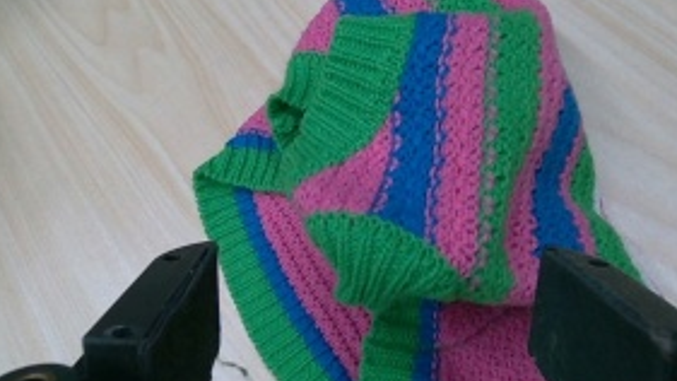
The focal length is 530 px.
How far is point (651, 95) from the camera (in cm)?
19.5
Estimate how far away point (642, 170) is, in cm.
18.8
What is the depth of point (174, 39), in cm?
26.0
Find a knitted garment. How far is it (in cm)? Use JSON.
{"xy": [413, 259], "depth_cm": 14.9}
